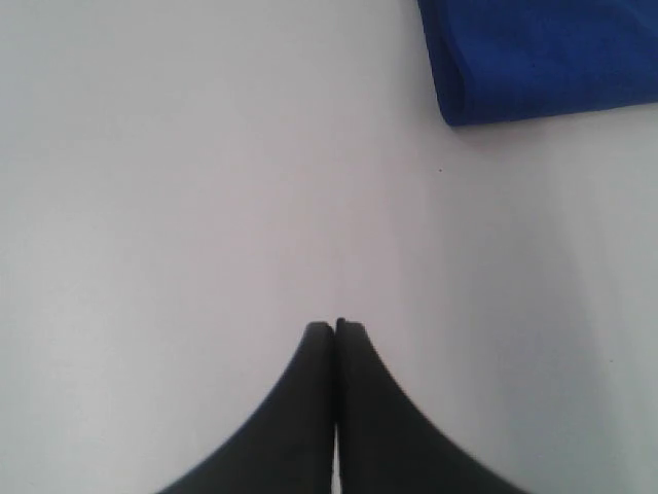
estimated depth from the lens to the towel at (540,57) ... 30.0 cm
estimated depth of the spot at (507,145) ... 31.1 cm
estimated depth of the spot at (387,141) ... 30.1 cm
